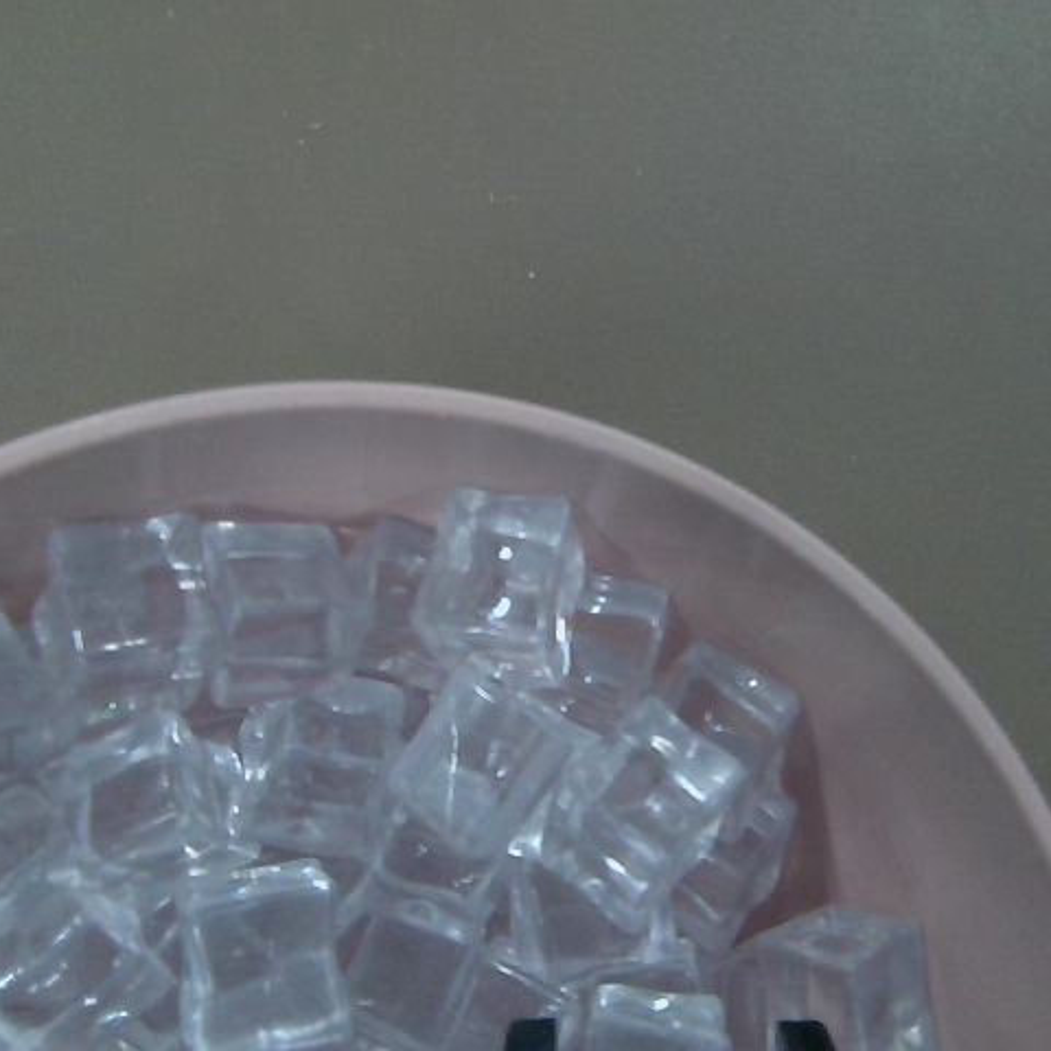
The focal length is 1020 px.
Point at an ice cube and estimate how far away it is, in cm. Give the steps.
Position in the image: (504, 570)
Endpoints: (488, 656), (516, 496)
Span in pixels = sqrt((516 - 488)^2 + (656 - 496)^2) = 162 px
Physical span: about 2.5 cm
Distance = focal length * physical span / span in pixels = 1020 * 2.5 / 162 = 15.7 cm
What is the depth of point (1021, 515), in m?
0.245
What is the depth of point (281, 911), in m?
0.157
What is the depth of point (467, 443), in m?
0.139
